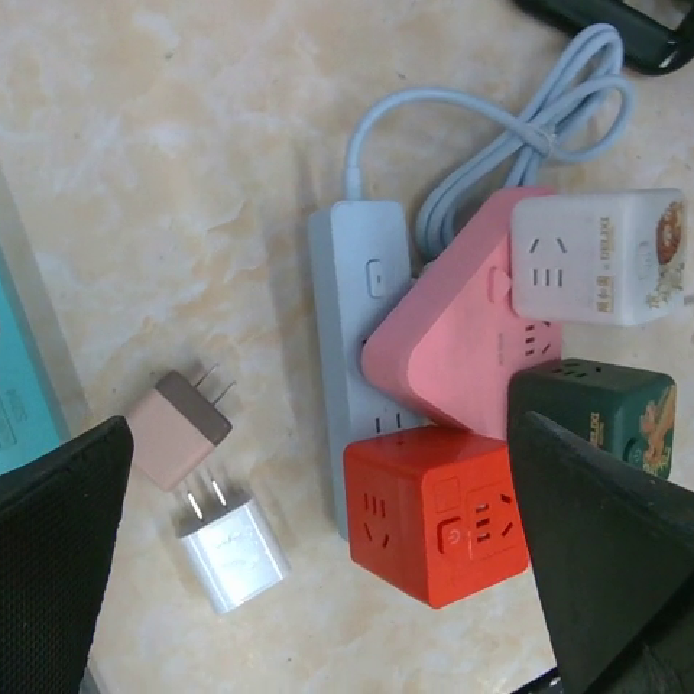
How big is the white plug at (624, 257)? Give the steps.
Real span ≈ 7.5 cm
Endpoints: (513, 259), (686, 256)
Apparent span = √((686 − 513)² + (259 − 256)²) = 173 px
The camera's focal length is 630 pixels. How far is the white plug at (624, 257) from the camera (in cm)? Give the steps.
Depth = focal length × real span / apparent span = 630 × 7.5 / 173 = 27.3 cm
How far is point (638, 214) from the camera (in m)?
0.251
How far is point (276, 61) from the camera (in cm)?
33.8
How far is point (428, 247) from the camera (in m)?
0.344
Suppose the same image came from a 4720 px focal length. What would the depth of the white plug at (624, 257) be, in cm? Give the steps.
Depth = focal length × real span / apparent span = 4720 × 7.5 / 173 = 204.6 cm
